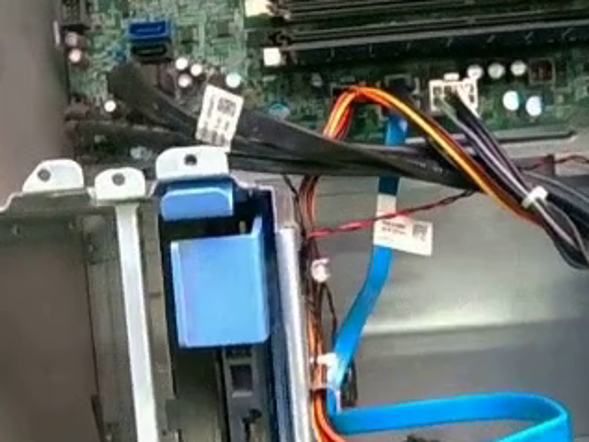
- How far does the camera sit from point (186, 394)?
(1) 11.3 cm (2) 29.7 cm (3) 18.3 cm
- (3)
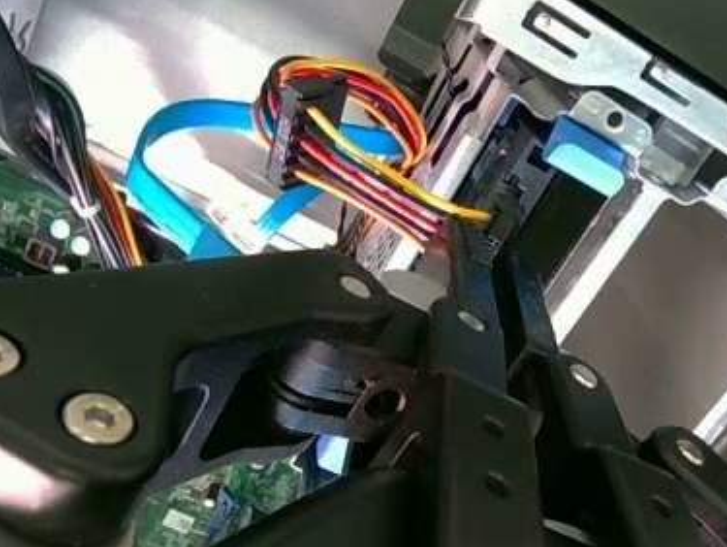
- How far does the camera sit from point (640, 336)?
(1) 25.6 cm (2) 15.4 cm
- (1)
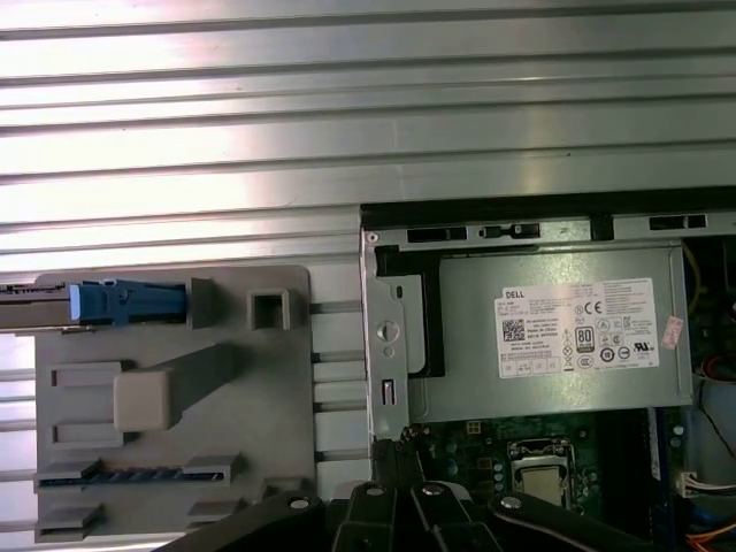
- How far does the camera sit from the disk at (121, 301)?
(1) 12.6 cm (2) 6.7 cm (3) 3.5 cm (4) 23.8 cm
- (4)
